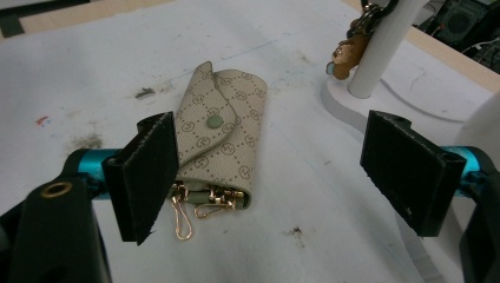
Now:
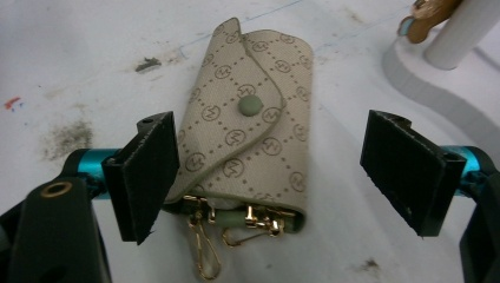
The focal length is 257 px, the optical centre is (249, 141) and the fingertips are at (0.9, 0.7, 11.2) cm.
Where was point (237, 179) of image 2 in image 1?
[203, 169]
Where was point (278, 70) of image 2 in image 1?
[238, 98]
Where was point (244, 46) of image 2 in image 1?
[214, 81]
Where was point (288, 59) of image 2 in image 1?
[245, 90]
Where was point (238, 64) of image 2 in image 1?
[209, 94]
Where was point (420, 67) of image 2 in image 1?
[343, 96]
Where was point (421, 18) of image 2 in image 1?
[339, 63]
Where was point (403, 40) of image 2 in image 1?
[333, 77]
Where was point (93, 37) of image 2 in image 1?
[103, 71]
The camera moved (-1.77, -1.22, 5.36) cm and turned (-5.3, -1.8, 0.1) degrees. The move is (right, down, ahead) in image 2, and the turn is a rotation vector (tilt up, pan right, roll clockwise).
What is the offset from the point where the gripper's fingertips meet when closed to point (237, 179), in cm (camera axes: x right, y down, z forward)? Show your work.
Match in image 1: (203, 169)
Lens distortion: small
With the camera's turn undone = (203, 169) rotated by (5.3, 1.8, -0.1) degrees = (212, 145)
Parallax in y = 145 - 179 = -34 px
Pixels from centre = 145 - 141 = 4 px
Depth = (focal length * move down - pixels from centre * move ahead) / parallax = (257 * (-1.22) - 4 * 5.36) / (-34) = (-313.54 - 21.44) / (-34) = -334.98 / (-34) = 9.9 cm
Right of the camera = (x - centre x) * depth / focal length = (237 - 249) * 9.9 / 257 = -0.5 cm
Down from the camera = (y - centre y) * depth / focal length = (179 - 141) * 9.9 / 257 = 1.5 cm
Offset = (right, down, depth) - fingertips = (-0.5, 1.5, 9.9) - (0.9, 0.7, 11.2) = (-1.4, 0.8, -1.3) cm
Would the fingertips close on that exact spot? yes
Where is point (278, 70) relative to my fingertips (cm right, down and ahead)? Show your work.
Match in image 1: (238, 98)
Lens distortion: small
With the camera's turn undone = (238, 98) rotated by (5.3, 1.8, -0.1) degrees = (246, 73)
Parallax in x = 246 - 278 = -32 px
Pixels from centre = 246 - 249 = -3 px
Depth = (focal length * move right - pixels from centre * move ahead) / parallax = (257 * (-1.77) - (-3) * 5.36) / (-32) = (-454.89 - (-16.08)) / (-32) = -438.81 / (-32) = 13.7 cm
Right of the camera = (x - centre x) * depth / focal length = (278 - 249) * 13.7 / 257 = 1.5 cm
Down from the camera = (y - centre y) * depth / focal length = (70 - 141) * 13.7 / 257 = -3.8 cm
Offset = (right, down, depth) - fingertips = (1.5, -3.8, 13.7) - (0.9, 0.7, 11.2) = (0.6, -4.5, 2.5) cm
Would the fingertips close on that exact spot? no
